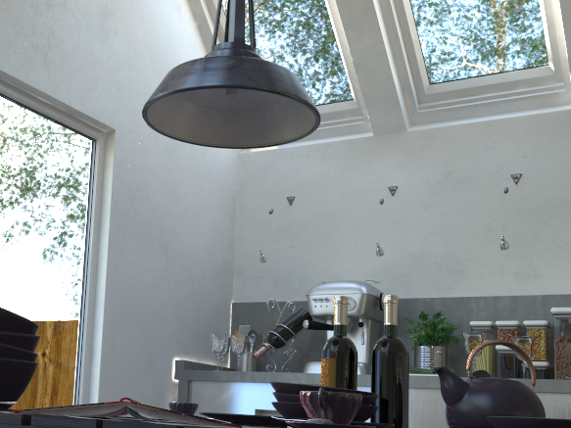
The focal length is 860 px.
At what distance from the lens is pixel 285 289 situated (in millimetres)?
4744

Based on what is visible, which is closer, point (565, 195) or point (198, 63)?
point (198, 63)

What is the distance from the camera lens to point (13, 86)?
3.48 m

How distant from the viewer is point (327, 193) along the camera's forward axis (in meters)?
4.77

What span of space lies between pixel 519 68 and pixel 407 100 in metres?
0.55

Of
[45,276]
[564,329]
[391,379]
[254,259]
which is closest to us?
[391,379]

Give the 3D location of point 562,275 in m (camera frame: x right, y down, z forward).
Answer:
(1.25, 0.29, 4.15)

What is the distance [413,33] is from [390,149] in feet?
1.93

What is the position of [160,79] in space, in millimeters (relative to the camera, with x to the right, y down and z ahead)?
(-634, -682, 4390)

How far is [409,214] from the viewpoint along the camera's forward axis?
179 inches

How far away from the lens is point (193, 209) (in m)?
4.58

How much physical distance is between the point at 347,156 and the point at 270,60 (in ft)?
2.25

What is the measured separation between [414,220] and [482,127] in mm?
557

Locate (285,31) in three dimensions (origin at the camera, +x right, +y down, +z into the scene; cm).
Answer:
(0, -97, 475)

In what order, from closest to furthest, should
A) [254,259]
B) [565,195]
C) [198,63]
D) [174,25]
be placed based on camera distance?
[198,63] < [565,195] < [174,25] < [254,259]

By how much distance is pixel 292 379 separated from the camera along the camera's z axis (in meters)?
3.98

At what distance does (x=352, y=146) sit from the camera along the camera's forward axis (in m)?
4.77

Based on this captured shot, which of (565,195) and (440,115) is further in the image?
(440,115)

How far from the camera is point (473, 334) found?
146 inches

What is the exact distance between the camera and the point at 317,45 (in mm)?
4738

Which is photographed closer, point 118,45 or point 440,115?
point 118,45

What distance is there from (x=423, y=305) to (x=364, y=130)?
1.04 m

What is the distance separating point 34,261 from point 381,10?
2.13m
